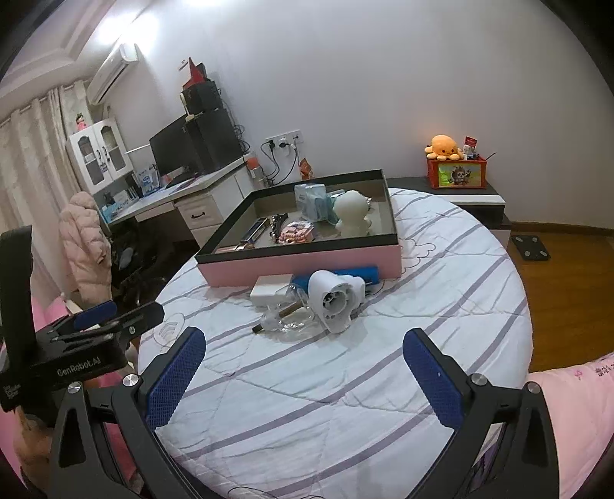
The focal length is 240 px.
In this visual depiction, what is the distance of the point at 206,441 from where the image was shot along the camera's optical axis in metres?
0.157

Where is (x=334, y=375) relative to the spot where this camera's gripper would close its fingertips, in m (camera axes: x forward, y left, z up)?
(0.062, -0.027, -0.062)

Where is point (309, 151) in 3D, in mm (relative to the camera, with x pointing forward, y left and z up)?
(1377, -45, 701)

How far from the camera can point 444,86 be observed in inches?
33.37

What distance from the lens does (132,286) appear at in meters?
1.734

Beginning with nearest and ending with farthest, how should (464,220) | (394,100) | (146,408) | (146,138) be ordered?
(146,408) → (464,220) → (394,100) → (146,138)

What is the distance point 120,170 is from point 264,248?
8.272ft

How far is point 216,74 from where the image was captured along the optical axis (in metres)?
1.137

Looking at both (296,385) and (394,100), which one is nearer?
(296,385)

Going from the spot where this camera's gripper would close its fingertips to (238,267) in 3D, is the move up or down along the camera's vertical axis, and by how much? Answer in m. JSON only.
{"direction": "up", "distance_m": 0.030}

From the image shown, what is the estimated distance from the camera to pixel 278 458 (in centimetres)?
13.9

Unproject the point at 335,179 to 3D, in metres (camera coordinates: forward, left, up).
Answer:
(0.440, -0.064, 0.164)

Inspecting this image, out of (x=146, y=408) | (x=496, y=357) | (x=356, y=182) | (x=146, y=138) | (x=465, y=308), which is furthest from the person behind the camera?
(x=146, y=138)

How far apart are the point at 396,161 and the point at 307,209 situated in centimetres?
114.5

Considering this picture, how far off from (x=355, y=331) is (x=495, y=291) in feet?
0.547

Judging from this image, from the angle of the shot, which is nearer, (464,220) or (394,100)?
(464,220)

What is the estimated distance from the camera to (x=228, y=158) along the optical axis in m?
1.322

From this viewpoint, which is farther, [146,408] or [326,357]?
[326,357]

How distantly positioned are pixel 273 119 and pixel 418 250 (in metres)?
1.385

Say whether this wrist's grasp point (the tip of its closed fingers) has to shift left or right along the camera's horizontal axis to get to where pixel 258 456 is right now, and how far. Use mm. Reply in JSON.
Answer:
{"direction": "left", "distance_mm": 36}

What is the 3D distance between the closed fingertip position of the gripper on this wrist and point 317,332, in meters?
0.114

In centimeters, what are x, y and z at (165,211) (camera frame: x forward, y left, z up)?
(131.3, 87.9, 33.0)

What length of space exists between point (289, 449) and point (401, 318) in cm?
15.9

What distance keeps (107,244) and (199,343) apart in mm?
1891

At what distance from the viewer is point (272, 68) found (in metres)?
1.062

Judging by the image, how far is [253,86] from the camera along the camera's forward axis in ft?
3.826

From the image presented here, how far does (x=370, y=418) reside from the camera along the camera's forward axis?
0.149 metres
